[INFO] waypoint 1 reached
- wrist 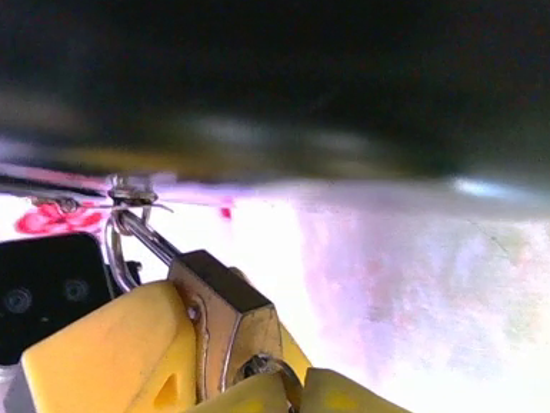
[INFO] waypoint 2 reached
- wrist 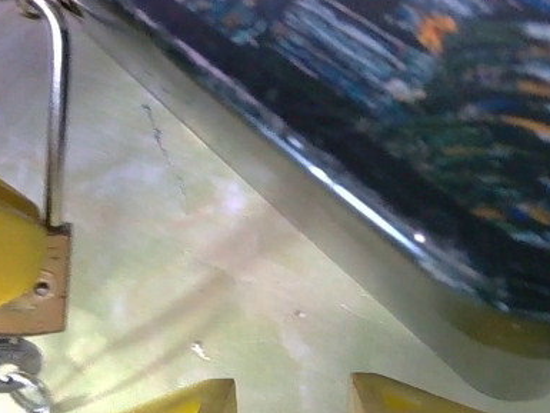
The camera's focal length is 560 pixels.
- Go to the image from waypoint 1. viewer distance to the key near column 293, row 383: 3 inches
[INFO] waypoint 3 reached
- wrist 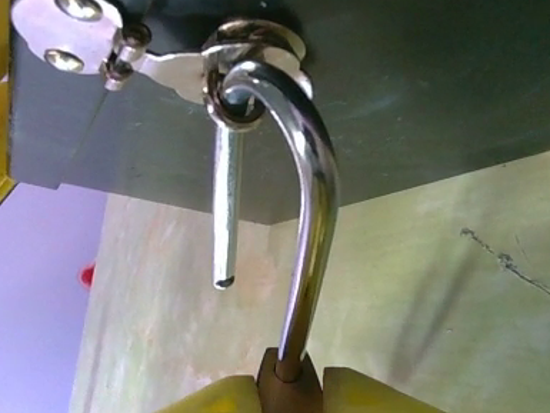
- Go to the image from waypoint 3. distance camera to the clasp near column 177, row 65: 3 inches
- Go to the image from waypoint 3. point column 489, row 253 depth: 4 inches
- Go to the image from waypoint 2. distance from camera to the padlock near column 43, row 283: 5 inches
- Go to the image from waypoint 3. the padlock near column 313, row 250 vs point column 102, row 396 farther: point column 102, row 396
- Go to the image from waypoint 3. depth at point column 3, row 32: 5 inches
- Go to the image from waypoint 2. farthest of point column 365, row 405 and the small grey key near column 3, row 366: the small grey key near column 3, row 366
